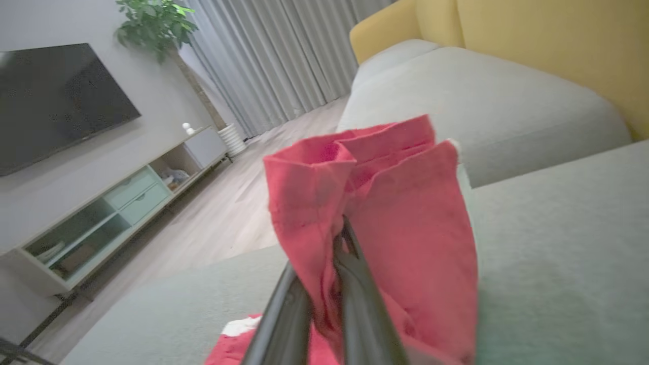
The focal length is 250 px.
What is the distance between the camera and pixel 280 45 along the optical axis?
10.270ft

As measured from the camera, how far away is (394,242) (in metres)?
0.118

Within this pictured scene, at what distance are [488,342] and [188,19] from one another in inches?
153.11

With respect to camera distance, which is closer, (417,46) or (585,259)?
(585,259)

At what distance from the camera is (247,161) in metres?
2.655

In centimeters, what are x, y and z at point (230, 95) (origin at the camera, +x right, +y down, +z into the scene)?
(-135.8, -155.0, 357.1)

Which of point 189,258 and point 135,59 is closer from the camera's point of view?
point 189,258

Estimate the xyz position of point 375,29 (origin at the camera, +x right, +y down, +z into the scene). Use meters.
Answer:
(0.465, -1.600, 2.279)

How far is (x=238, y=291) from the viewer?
0.310 m

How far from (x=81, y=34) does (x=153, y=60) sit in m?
0.672

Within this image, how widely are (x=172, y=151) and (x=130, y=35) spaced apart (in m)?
1.296

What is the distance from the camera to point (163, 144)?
2.574m

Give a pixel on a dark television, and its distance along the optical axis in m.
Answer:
[55, 102], 1.754 m

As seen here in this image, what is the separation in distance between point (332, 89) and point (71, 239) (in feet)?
10.003

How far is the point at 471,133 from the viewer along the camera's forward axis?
42.8 cm

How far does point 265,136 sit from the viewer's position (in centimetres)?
342.8

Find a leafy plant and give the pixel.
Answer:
(152,25)

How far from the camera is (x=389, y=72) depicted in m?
1.160

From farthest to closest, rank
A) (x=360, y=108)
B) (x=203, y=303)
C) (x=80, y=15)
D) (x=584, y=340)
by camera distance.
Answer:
(x=80, y=15) → (x=360, y=108) → (x=203, y=303) → (x=584, y=340)
